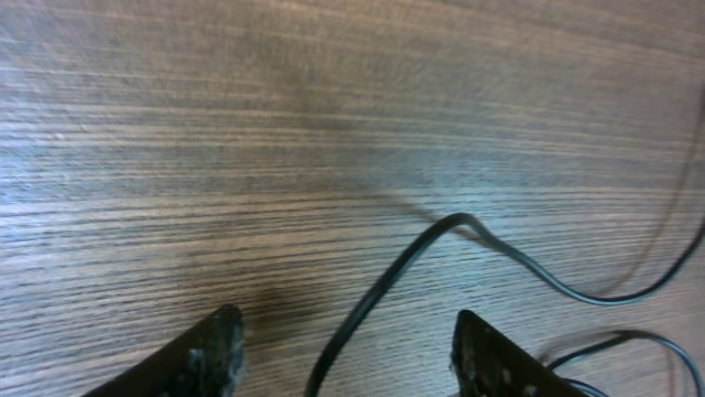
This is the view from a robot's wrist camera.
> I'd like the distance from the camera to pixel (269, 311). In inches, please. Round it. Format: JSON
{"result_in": 4}
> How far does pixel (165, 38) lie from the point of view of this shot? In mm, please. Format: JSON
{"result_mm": 97}
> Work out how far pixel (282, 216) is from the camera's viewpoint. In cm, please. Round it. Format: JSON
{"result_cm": 11}
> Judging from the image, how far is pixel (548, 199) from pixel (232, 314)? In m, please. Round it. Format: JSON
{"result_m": 0.13}
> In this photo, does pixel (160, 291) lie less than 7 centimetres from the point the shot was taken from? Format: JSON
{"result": false}
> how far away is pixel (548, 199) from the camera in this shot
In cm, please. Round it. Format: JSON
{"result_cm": 15}
